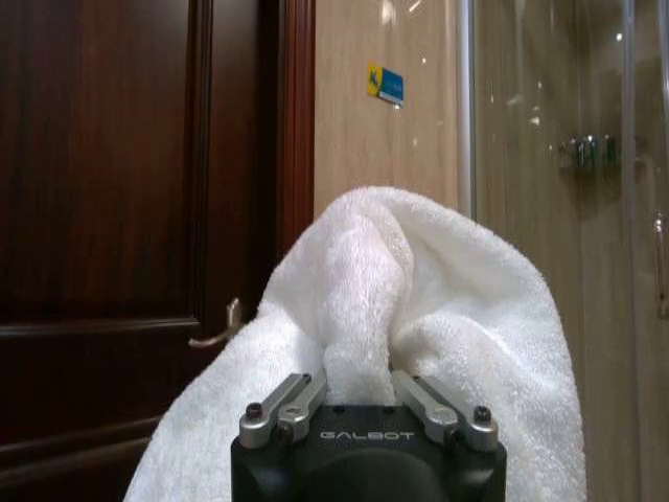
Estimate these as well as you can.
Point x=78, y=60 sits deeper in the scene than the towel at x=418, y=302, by 42.3 cm.
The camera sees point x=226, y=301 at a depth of 73.1 cm.
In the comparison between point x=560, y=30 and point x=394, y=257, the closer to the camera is point x=394, y=257.
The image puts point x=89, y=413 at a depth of 60.7 cm.
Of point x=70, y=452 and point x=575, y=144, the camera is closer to point x=70, y=452.
